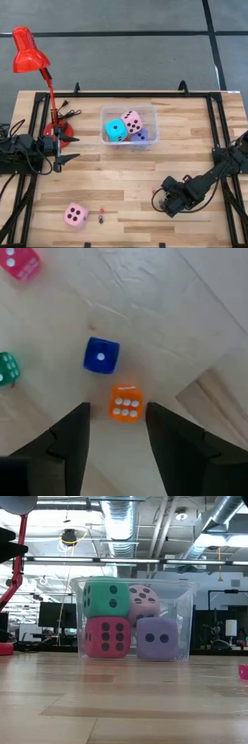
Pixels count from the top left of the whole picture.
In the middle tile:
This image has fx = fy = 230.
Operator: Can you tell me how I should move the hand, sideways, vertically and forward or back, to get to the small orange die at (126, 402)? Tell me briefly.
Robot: 0.2 centimeters right, 1.0 centimeters up and 1.0 centimeters back to reach the small orange die at (126, 402).
